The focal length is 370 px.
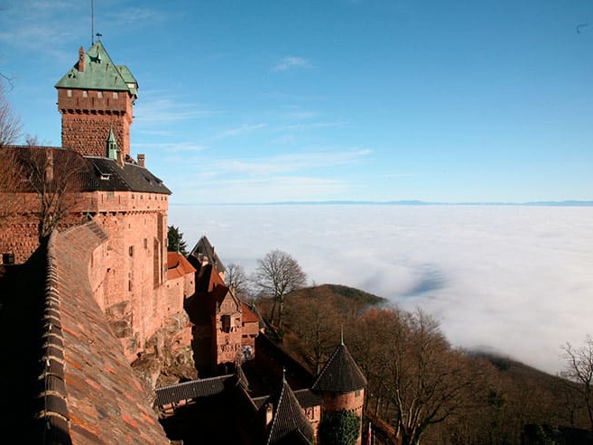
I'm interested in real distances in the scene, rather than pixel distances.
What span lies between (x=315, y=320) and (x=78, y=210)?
3174cm

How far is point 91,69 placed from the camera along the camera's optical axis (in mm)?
24071

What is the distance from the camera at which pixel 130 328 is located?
782 inches

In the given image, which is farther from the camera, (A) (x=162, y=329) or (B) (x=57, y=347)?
(A) (x=162, y=329)

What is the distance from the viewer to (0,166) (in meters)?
16.1

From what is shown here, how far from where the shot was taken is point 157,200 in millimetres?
25890

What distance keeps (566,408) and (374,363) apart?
21.5m

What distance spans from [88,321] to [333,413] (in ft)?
70.2

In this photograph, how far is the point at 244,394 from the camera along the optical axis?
79.6 ft

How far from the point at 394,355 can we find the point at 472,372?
28.0 feet

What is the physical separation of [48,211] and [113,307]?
5.51 meters

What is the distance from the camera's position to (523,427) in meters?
35.2

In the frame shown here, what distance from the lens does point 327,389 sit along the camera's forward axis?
2283 centimetres

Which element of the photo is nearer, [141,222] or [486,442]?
[141,222]

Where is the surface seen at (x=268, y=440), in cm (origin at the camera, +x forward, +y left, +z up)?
(1854, 143, -1101)

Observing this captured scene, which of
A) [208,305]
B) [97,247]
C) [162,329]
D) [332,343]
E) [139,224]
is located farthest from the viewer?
[332,343]

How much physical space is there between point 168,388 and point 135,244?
10478mm

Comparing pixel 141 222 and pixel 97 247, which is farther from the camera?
pixel 141 222

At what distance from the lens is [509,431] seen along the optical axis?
116 ft

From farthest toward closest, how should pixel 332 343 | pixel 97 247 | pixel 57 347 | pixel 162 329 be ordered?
pixel 332 343, pixel 162 329, pixel 97 247, pixel 57 347

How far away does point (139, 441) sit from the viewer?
316 cm

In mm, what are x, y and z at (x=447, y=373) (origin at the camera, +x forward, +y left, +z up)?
(27421, -11083, -11110)

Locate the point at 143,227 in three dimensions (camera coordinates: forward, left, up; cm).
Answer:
(2294, 966, -35)
